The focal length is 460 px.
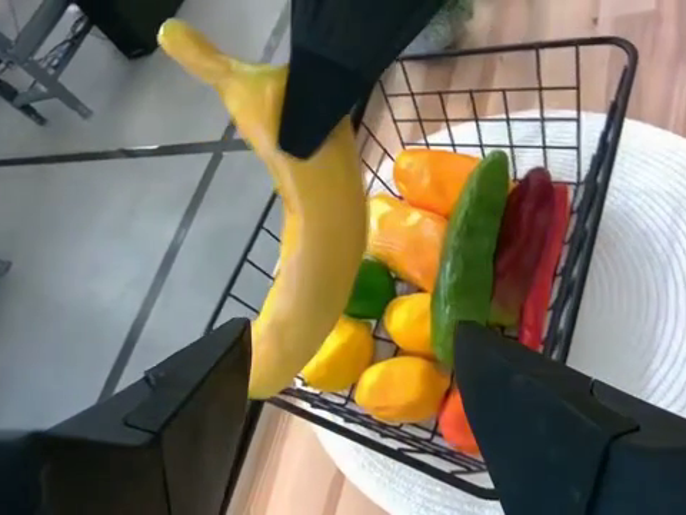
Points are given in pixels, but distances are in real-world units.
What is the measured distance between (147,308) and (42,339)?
2.170ft

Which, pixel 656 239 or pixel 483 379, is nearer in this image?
pixel 483 379

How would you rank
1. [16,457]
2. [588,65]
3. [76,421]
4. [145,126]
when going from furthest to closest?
[145,126] > [588,65] > [76,421] > [16,457]

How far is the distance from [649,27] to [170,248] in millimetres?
1928

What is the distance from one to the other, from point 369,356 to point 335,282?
190 millimetres

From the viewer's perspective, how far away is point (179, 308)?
183.1 centimetres

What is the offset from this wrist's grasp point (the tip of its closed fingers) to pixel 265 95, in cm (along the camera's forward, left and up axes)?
(6.3, 3.4, 8.1)

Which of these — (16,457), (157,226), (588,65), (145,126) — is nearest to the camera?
(16,457)

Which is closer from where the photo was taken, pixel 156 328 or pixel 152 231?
pixel 156 328

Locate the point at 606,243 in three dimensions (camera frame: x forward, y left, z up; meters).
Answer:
(0.363, -0.201, 0.010)

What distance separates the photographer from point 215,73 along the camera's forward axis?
0.17m

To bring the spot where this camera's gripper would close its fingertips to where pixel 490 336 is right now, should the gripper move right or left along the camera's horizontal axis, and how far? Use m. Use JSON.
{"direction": "right", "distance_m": 0.026}

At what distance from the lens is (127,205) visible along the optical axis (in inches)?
92.95

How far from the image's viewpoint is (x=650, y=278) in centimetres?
33.9

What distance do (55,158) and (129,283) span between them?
164.0 centimetres

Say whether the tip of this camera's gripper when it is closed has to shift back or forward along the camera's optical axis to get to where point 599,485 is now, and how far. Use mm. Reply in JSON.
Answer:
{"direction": "back", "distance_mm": 48}

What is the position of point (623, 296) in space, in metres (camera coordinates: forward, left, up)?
(0.340, -0.201, -0.028)

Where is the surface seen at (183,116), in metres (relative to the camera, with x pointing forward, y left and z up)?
(2.561, 0.899, 0.792)

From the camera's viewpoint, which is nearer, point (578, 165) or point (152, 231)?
point (578, 165)

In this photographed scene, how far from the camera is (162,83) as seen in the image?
287.2cm

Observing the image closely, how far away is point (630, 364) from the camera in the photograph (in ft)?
1.04

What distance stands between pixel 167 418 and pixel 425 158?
378mm

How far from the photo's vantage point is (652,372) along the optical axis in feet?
1.02

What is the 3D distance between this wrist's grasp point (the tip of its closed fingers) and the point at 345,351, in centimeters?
26.2

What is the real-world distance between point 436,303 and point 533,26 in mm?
361

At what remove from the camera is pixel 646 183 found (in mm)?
372

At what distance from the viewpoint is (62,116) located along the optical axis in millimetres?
3304
